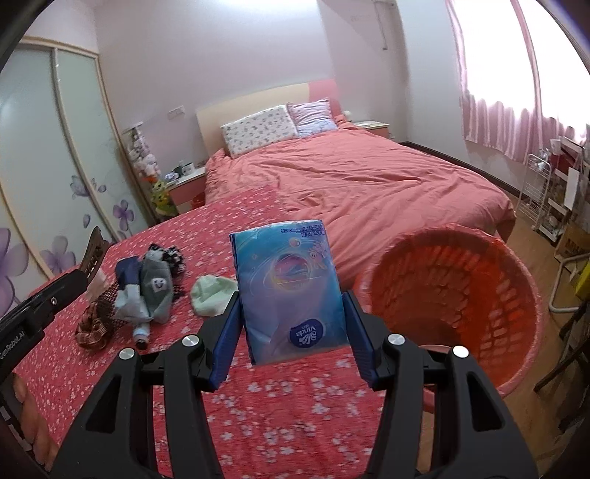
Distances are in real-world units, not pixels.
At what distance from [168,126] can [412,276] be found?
2353 millimetres

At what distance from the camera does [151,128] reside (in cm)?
171.4

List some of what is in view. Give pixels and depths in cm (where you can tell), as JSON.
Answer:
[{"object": "orange mesh bin", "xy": [454, 295]}, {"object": "blue Vinda tissue pack", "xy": [290, 287], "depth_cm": 10.6}, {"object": "white wire rack", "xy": [535, 199]}, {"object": "pale green cloth", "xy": [212, 295], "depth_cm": 27.4}, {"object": "red cloth", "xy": [277, 424], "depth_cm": 14.3}]

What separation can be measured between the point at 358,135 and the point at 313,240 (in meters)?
1.918

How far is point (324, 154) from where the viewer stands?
1.475 metres

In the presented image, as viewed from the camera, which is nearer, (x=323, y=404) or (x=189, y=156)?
(x=323, y=404)

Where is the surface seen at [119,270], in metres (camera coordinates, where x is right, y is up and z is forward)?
(-0.246, -0.042, 0.246)

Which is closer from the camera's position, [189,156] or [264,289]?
[264,289]

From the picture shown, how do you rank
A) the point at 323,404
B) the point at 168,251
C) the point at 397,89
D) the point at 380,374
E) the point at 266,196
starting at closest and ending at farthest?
the point at 380,374, the point at 323,404, the point at 168,251, the point at 266,196, the point at 397,89

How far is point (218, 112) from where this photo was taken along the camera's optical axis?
182.6cm

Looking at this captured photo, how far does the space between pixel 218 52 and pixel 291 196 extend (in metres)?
1.845

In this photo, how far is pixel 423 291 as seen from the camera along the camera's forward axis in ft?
1.174

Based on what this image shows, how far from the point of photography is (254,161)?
1.616 m

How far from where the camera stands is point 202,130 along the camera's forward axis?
6.084ft

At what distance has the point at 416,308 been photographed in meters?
0.373

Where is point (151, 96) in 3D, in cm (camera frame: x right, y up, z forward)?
(-139.6, 139.4, 154.3)

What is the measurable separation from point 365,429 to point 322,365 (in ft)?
0.240

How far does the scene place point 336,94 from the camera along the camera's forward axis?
6.690 feet
